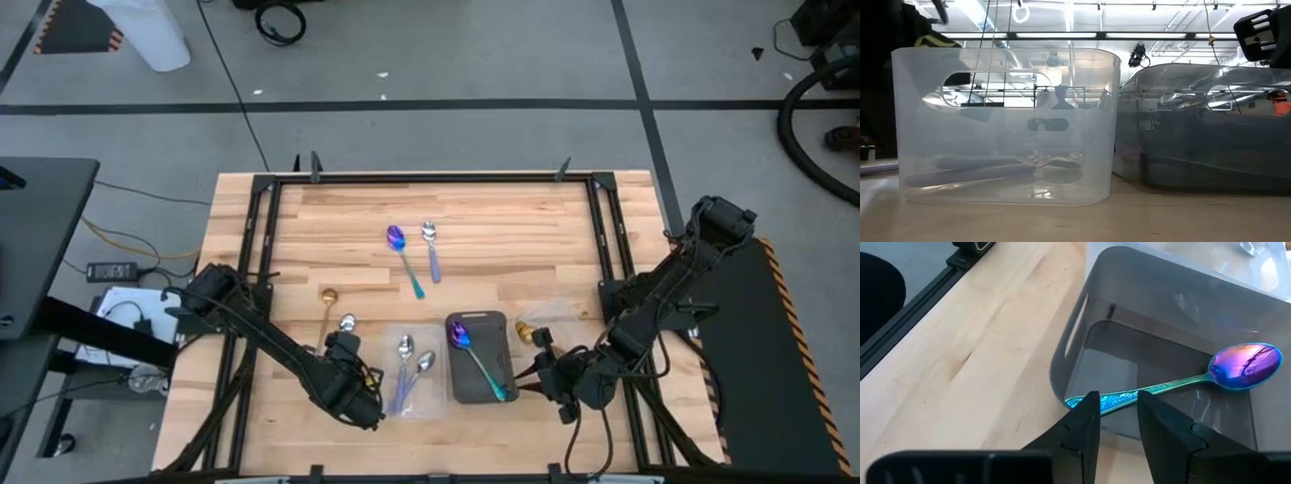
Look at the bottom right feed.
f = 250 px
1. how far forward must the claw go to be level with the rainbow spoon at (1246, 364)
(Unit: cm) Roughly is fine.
about 10cm
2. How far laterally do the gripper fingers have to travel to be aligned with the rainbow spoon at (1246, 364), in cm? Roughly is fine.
right 12cm
